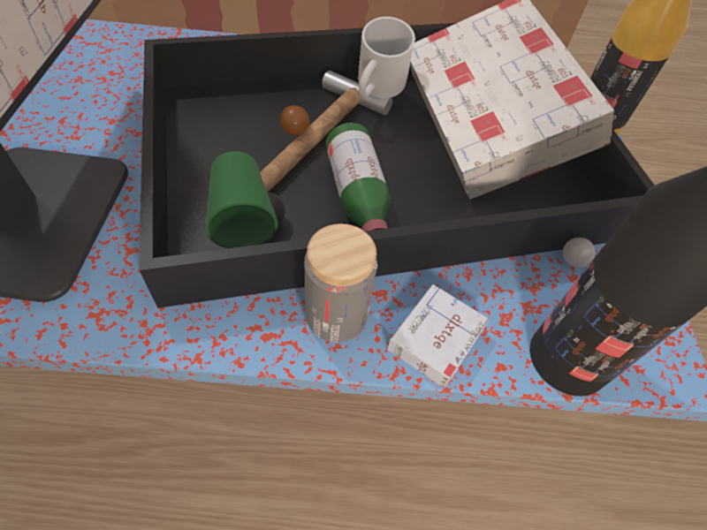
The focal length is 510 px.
How far into the scene is the cup at x=239, y=189, counting from the camera in inches? Answer: 20.9
Would the mug at x=383, y=66 be more than 44 inches from the camera in this shot? (Y/N) Answer: N
Please compare point x=627, y=134 and the ball at x=579, y=252 and say which is nearer to the camera. Answer: ball at x=579, y=252
In the actual world, the ball at x=579, y=252 is how far from the mug at x=383, y=66 in inches? Answer: 13.9
Tell me the distance from the camera to point x=564, y=318. [inches] Answer: 19.0
